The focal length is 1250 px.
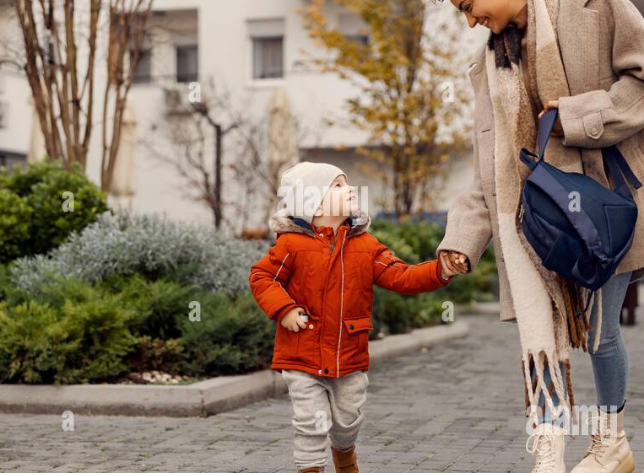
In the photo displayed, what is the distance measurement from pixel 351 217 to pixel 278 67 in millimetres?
25270

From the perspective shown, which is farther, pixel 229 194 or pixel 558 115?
pixel 229 194

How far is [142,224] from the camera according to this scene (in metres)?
10.1

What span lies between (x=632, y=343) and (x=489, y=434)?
657 centimetres

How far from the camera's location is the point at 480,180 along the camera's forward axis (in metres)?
5.07

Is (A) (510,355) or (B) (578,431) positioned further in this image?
(A) (510,355)

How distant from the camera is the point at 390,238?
14.1 meters

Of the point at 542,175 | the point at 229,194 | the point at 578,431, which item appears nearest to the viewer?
the point at 542,175

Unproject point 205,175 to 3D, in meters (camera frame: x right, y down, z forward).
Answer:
(-2.06, -1.07, 22.13)

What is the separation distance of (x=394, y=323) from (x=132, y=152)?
10.5 m

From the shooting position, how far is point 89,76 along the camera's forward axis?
12.7m

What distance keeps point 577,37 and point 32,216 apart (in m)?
7.24

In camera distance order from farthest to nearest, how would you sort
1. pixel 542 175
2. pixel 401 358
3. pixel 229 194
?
pixel 229 194 → pixel 401 358 → pixel 542 175

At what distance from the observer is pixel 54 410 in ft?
26.6

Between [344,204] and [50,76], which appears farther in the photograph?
[50,76]

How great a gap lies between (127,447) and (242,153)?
769 inches

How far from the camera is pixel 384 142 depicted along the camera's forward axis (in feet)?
69.2

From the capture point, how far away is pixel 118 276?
9491 millimetres

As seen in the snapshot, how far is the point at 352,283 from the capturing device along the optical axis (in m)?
5.15

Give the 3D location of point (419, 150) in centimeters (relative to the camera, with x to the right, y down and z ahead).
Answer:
(157, -139, 2027)

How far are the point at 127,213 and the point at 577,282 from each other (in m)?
6.65

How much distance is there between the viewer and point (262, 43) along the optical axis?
3027 centimetres

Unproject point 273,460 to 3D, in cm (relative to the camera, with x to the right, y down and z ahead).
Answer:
(-24, 112, 625)
